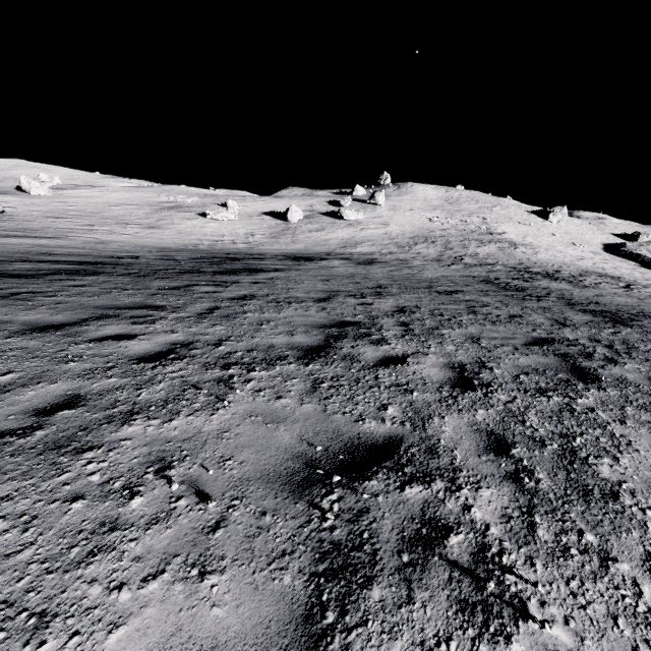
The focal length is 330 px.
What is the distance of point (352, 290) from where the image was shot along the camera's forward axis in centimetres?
1096

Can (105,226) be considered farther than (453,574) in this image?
Yes

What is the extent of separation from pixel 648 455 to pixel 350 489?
9.78ft

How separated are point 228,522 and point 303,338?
3.70 meters

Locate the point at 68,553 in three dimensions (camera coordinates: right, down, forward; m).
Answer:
(-1.40, 1.25, 1.78)

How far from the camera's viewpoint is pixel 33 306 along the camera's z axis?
604 cm

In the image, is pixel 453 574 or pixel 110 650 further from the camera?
pixel 453 574

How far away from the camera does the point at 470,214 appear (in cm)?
5709

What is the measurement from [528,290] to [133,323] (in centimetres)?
1520

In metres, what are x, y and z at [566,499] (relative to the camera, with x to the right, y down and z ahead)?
(1.82, 1.32, 2.46)

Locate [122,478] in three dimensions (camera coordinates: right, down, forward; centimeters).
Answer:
(-143, 108, 229)

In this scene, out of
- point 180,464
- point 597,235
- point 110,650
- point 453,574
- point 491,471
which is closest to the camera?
point 110,650

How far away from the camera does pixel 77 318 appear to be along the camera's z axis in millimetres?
5527

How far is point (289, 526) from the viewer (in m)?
2.05

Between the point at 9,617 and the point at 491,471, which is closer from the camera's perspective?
the point at 9,617

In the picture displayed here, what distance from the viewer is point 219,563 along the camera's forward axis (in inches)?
70.9

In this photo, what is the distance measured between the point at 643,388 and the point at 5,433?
24.4 feet

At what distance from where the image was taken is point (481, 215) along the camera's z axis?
57.4m

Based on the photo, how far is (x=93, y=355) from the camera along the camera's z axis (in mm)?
4180

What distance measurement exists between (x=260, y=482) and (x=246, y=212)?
48.0 metres

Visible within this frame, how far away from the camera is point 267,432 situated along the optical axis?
2.93 metres

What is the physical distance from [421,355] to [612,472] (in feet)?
8.93

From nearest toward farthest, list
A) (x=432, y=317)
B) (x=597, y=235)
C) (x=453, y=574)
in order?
1. (x=453, y=574)
2. (x=432, y=317)
3. (x=597, y=235)
